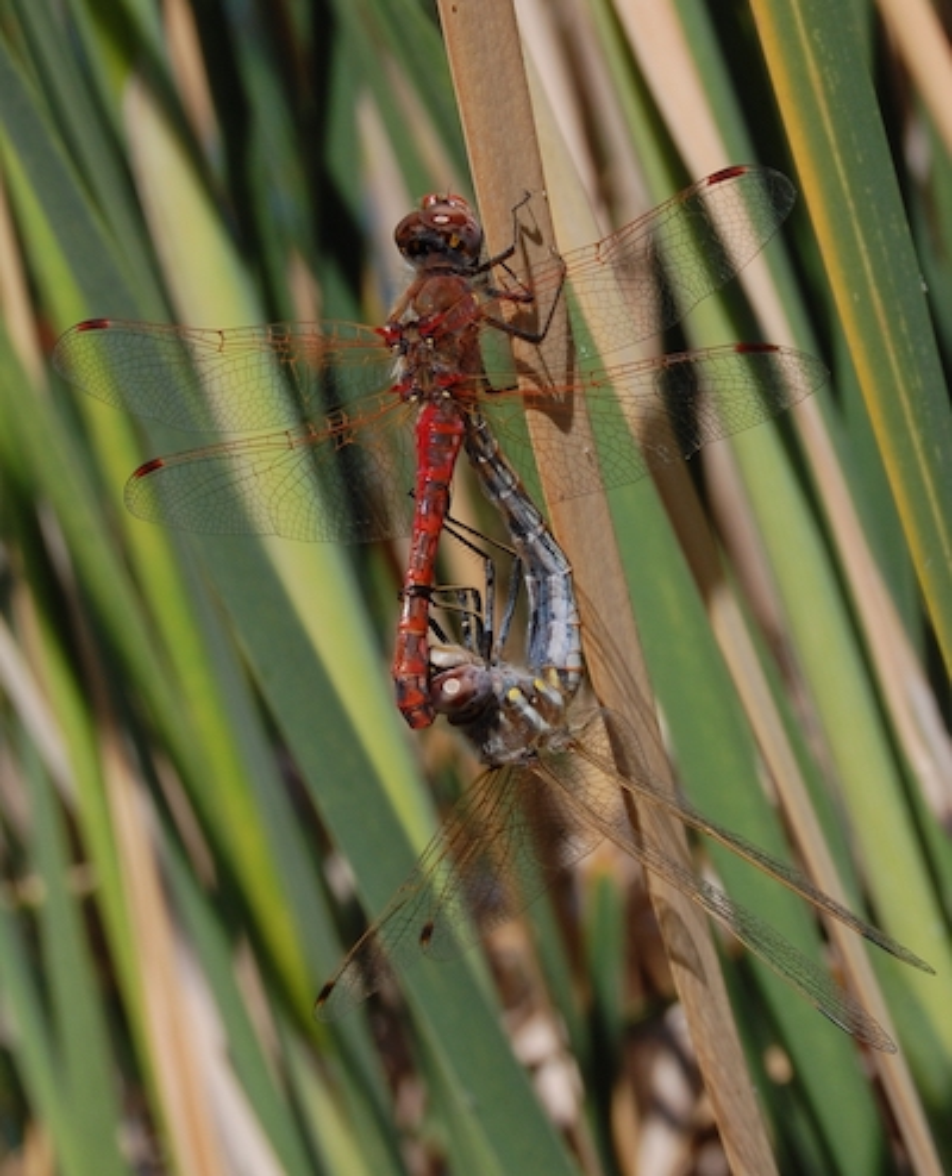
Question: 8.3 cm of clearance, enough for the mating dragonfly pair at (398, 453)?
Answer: Yes.

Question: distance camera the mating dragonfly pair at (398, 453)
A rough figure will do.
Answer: That's 14 cm.

